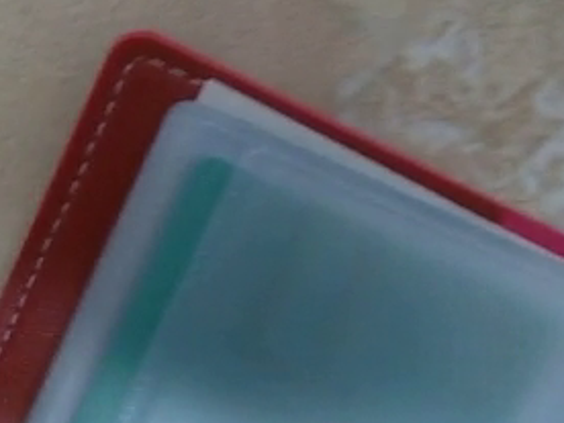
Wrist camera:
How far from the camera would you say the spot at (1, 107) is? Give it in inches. 4.4 in
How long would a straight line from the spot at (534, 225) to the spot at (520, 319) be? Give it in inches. 0.7 in
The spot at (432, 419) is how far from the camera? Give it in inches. 4.2 in
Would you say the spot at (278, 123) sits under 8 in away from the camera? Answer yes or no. yes
